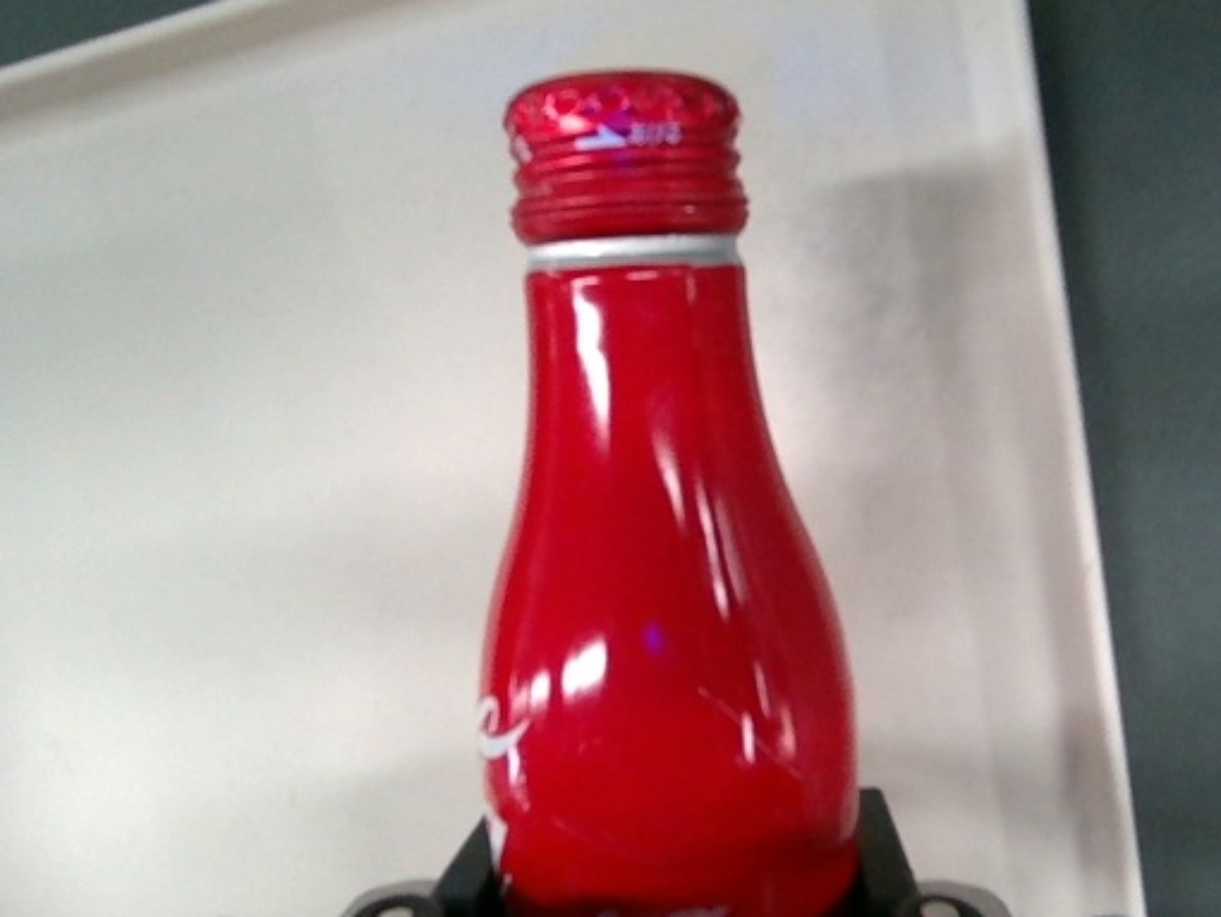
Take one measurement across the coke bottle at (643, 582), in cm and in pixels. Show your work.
Physical size ~ 4.0 cm
Opposite edges: (498, 588), (821, 576)
Size in the image = sqrt((821 - 498)**2 + (588 - 576)**2) = 323 px
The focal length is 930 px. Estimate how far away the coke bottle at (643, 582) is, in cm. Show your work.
Depth = focal length * physical size / size in the image = 930 * 4.0 / 323 = 11.5 cm
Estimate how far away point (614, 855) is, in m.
0.11
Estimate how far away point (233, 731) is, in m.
0.21
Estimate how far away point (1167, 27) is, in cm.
15.5
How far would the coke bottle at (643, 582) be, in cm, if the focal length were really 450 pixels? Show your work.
Depth = focal length * physical size / size in the image = 450 * 4.0 / 323 = 5.6 cm
